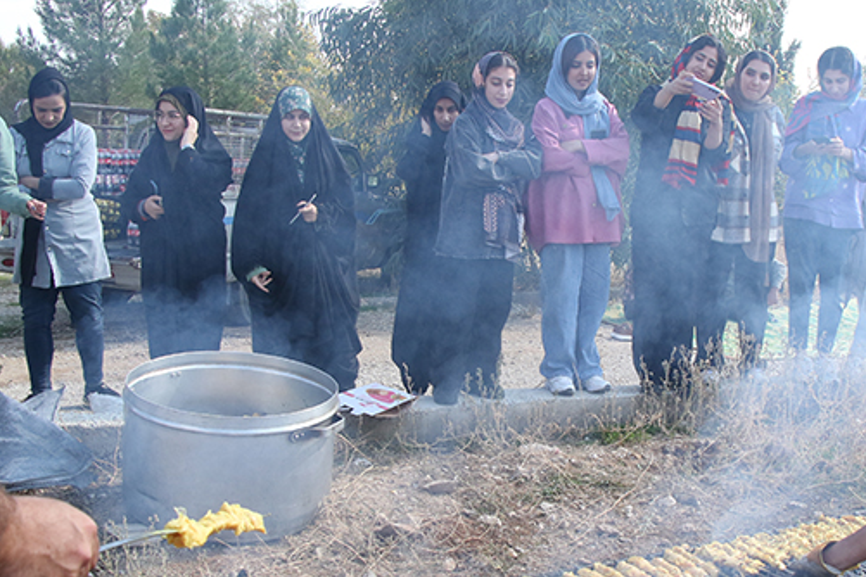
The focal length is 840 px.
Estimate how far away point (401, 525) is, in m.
3.63
